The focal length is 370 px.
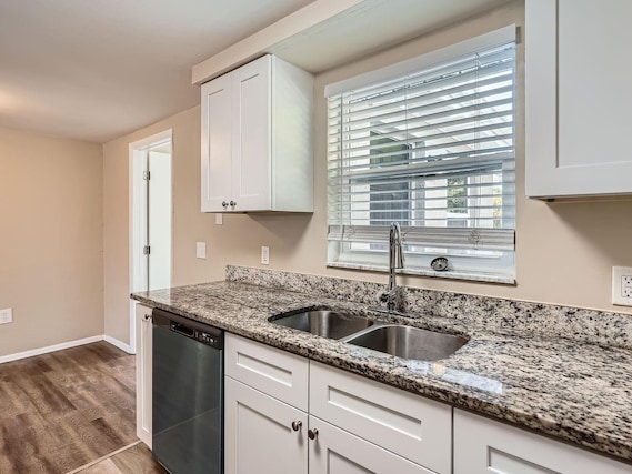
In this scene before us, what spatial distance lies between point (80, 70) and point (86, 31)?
1.70 feet

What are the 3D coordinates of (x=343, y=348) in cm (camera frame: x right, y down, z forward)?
(9, 34, 114)

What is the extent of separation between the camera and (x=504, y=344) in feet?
3.78

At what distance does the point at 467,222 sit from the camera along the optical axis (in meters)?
1.54

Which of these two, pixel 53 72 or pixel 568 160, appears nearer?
pixel 568 160

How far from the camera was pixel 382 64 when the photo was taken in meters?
1.76

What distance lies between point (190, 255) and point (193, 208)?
38 cm

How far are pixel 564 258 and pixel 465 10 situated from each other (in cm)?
100

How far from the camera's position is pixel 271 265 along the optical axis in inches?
89.9

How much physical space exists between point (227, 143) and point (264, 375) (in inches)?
50.0

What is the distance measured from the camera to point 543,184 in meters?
1.03

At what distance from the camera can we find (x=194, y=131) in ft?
9.47

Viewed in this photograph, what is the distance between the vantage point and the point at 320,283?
1978 mm

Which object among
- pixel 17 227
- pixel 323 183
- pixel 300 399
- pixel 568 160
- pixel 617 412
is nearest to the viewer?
pixel 617 412

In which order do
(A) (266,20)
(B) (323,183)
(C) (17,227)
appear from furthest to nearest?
(C) (17,227) → (B) (323,183) → (A) (266,20)

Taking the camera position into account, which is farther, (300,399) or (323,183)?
(323,183)

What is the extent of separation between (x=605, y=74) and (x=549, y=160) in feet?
0.78

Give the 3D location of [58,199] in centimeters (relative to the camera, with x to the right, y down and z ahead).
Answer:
(-258, -38, 383)

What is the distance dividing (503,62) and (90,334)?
14.7ft

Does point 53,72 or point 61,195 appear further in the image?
point 61,195

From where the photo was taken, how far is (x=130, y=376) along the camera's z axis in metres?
3.17

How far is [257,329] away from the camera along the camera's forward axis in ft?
4.45

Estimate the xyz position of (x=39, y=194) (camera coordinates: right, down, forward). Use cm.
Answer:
(-268, -41, 370)
